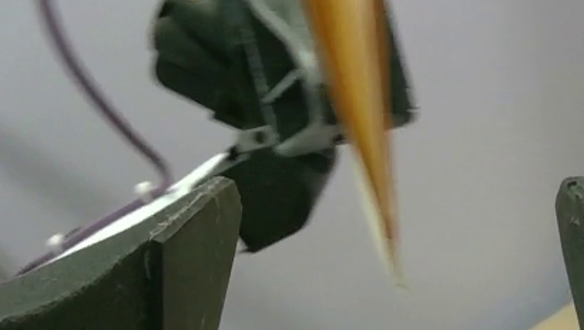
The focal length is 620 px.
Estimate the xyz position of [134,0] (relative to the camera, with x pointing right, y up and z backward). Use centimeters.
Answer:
(-17.5, 18.7, -73.0)

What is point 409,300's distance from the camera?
32.80 inches

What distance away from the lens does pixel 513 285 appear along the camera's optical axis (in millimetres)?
817

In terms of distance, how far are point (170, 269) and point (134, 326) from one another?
0.015 metres

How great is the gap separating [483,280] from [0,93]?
2.094ft

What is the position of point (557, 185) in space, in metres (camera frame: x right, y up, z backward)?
(0.347, -0.029, -0.769)

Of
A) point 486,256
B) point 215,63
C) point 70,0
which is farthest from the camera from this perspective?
point 486,256

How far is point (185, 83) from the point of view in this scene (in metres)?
0.374

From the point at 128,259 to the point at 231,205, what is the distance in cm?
5.2

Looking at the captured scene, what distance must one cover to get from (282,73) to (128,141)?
55.6 centimetres

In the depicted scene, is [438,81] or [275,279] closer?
[438,81]

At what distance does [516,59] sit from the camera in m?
0.722

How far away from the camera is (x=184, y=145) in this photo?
0.781 metres

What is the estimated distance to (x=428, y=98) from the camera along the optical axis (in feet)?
2.444

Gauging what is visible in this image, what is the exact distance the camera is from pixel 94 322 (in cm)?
8.7

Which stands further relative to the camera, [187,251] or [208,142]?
[208,142]

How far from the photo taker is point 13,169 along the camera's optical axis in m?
0.805
